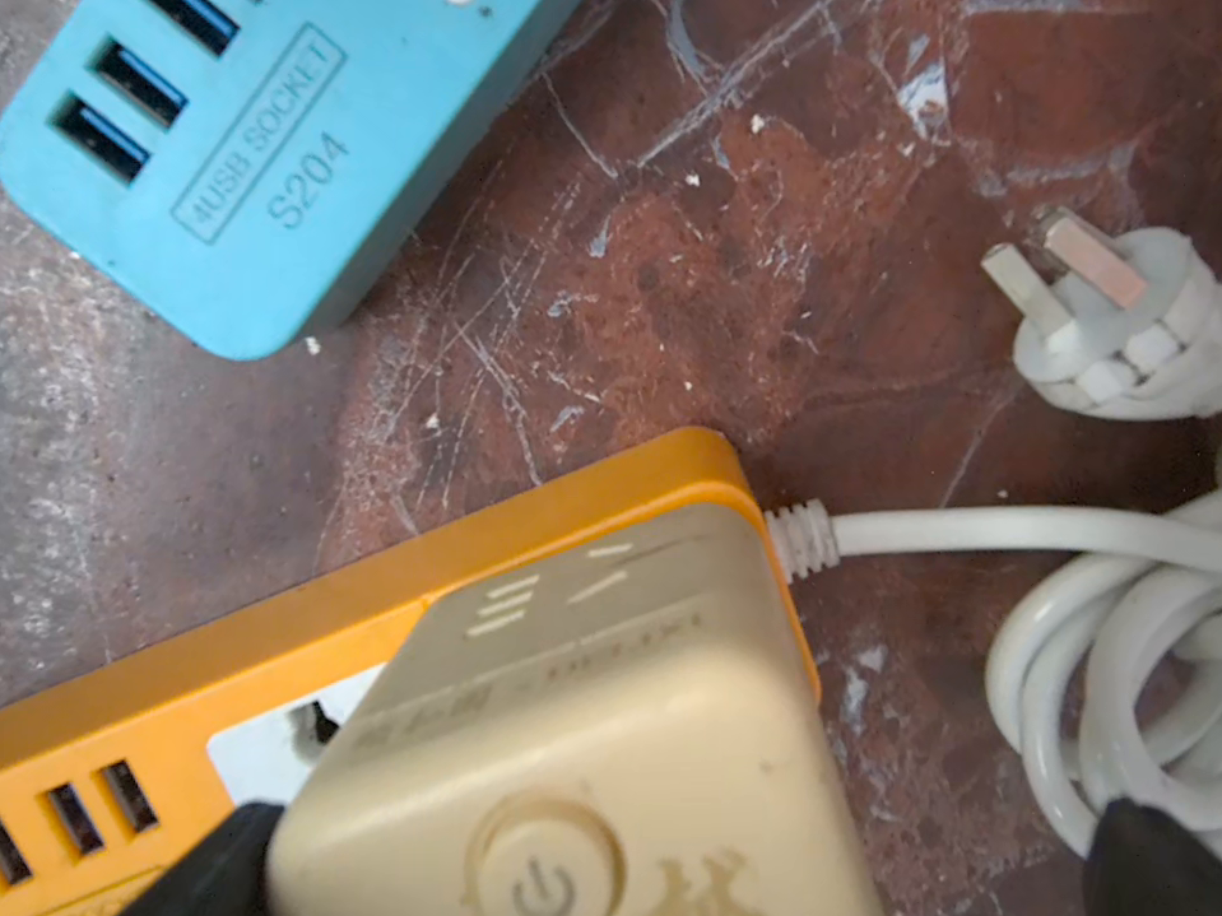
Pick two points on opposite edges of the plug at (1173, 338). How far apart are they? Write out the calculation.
Real size ≈ 3.0 cm
Endpoints: (1161, 419), (1188, 241)
Size in pixels = √((1188 − 1161)² + (419 − 241)²) = 180 px
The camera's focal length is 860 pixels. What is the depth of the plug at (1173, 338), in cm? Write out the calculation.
Depth = focal length × real size ÷ size in pixels = 860 × 3.0 ÷ 180 = 14.3 cm
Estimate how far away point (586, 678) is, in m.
0.087
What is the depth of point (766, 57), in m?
0.161
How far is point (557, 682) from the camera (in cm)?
8.9
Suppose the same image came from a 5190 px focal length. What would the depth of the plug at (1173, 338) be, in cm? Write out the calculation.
Depth = focal length × real size ÷ size in pixels = 5190 × 3.0 ÷ 180 = 86.5 cm
